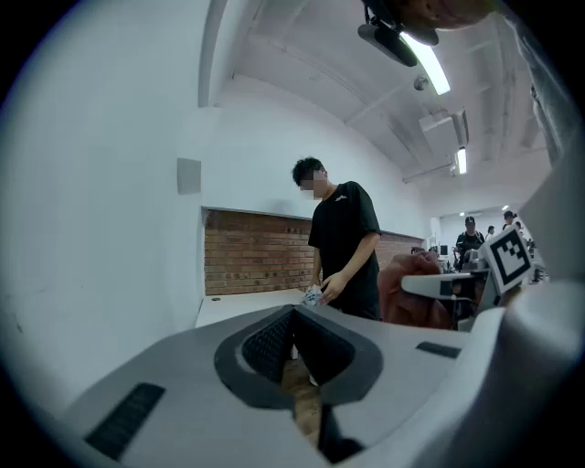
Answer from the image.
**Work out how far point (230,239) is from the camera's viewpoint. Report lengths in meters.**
It's about 0.999 m away.

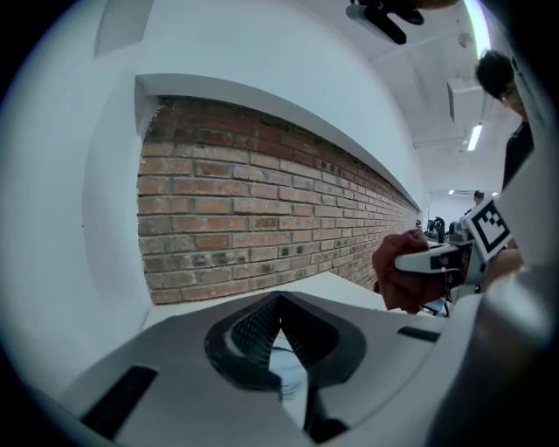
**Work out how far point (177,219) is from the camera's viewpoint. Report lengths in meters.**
It's about 0.344 m away.

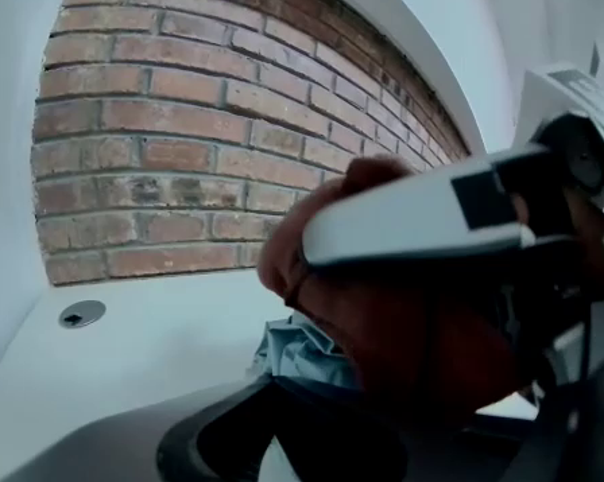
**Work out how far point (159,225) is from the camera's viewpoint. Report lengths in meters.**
It's about 0.293 m away.

